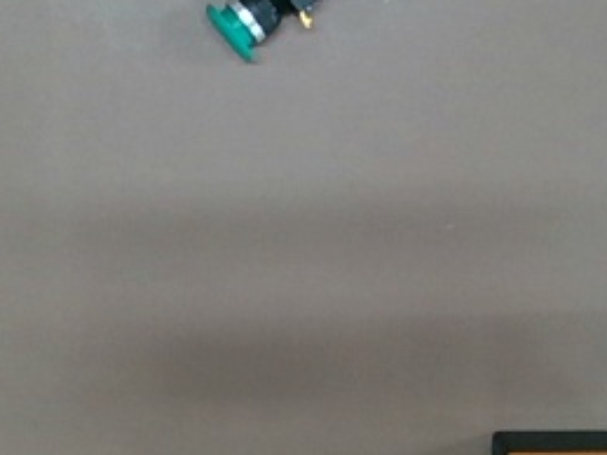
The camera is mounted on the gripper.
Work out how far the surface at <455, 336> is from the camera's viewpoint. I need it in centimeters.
55.6cm.
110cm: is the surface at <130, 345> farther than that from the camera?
No.
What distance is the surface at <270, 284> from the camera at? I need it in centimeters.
54.4cm.
